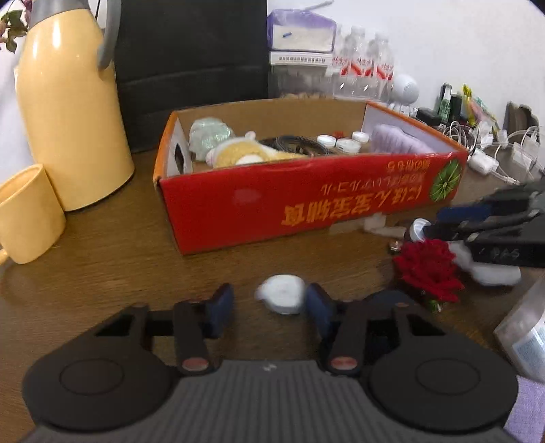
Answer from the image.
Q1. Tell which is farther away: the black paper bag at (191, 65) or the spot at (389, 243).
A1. It would be the black paper bag at (191, 65).

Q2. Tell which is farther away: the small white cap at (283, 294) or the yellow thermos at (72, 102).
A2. It would be the yellow thermos.

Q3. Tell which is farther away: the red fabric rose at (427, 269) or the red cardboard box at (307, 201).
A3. It would be the red cardboard box.

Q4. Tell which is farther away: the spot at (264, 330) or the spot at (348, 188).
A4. It would be the spot at (348, 188).

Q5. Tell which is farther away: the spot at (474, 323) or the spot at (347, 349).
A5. It would be the spot at (474, 323).

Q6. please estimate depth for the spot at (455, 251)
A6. Maybe 0.15 m.

